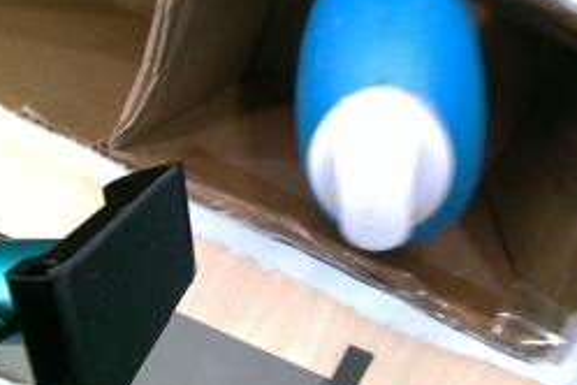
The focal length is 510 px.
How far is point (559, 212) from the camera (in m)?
0.201
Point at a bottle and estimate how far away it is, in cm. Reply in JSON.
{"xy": [390, 77], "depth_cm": 12.2}
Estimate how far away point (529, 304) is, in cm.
15.9
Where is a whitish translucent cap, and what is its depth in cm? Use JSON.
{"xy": [383, 158], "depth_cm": 10.4}
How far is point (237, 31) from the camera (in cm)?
22.3
